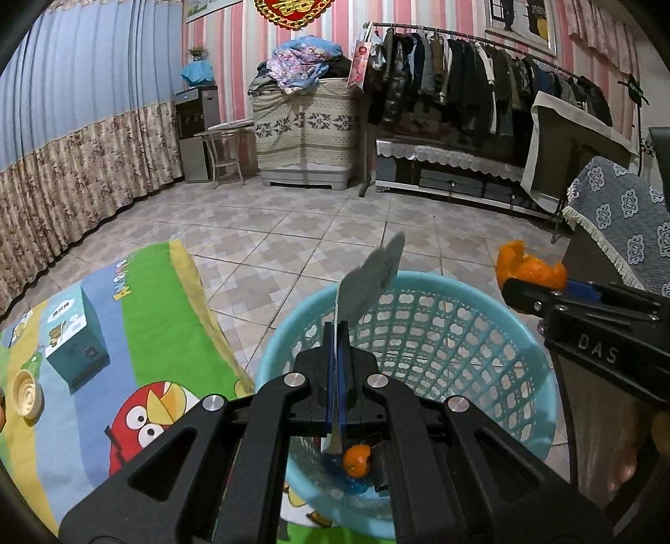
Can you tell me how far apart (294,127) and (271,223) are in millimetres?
805

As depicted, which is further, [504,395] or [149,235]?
[149,235]

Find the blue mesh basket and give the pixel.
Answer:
(524, 355)

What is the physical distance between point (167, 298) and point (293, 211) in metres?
1.425

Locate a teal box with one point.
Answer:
[78,334]

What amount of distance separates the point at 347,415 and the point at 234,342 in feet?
2.716

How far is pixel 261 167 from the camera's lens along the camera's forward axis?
1.973 metres

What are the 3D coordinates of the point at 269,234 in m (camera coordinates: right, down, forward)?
(-0.356, -0.170, 1.378)

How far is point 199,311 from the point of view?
10.71 inches

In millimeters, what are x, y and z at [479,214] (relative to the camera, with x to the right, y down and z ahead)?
(1060, -381, 1658)

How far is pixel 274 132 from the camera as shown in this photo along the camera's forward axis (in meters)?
1.758

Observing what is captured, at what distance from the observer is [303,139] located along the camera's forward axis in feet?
5.711

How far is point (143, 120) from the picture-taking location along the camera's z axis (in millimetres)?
1718

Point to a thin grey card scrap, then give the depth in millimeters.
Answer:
(371, 278), 140 millimeters

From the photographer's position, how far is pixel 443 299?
0.265 m

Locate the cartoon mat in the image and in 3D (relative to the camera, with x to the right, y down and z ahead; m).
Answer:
[159, 293], at (-0.218, 0.034, 0.269)

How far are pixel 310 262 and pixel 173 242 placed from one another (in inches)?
31.19

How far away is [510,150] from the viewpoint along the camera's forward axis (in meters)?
1.458

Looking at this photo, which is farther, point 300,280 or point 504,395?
point 300,280

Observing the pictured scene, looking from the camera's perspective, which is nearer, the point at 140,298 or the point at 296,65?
the point at 140,298

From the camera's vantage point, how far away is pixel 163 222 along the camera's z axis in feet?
5.203
